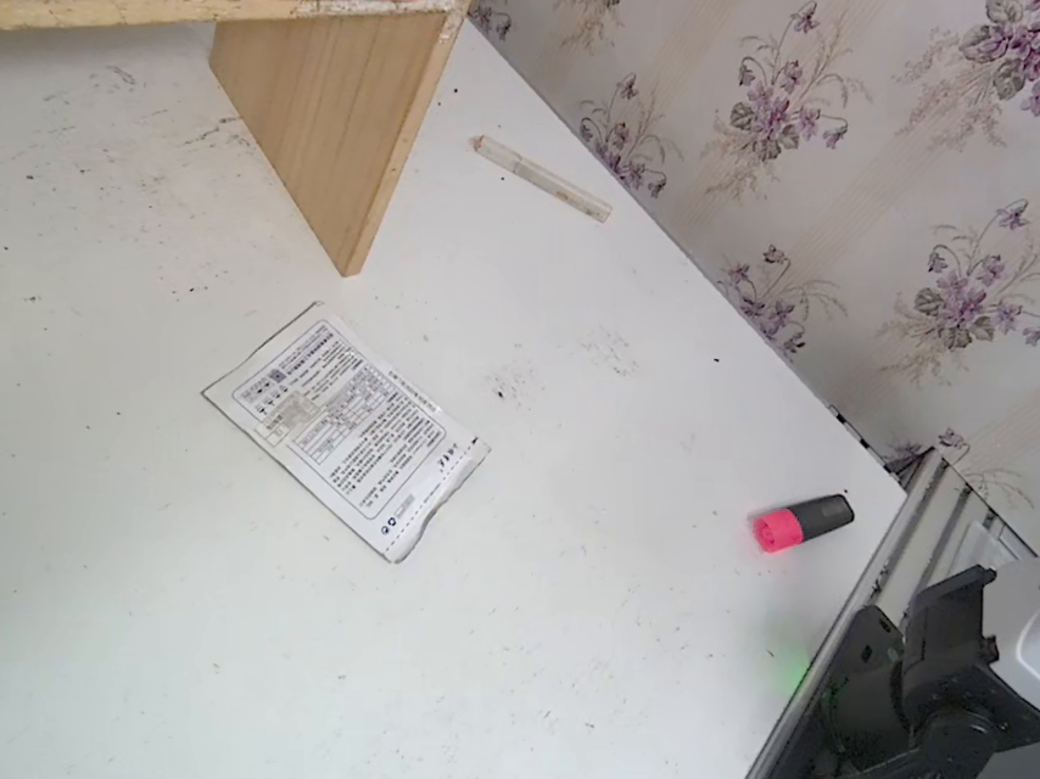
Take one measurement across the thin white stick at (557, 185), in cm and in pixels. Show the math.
Real size: about 13.5 cm
Opposite edges: (472, 138), (609, 215)
Size in the image = sqrt((609 - 472)^2 + (215 - 138)^2) = 157 px
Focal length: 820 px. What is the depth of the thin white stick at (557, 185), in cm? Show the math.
Distance = focal length * real size / size in the image = 820 * 13.5 / 157 = 70.5 cm
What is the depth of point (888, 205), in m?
0.732
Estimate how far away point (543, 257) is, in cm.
67.3
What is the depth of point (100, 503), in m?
0.420
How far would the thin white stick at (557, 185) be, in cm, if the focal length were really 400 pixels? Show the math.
Distance = focal length * real size / size in the image = 400 * 13.5 / 157 = 34.4 cm
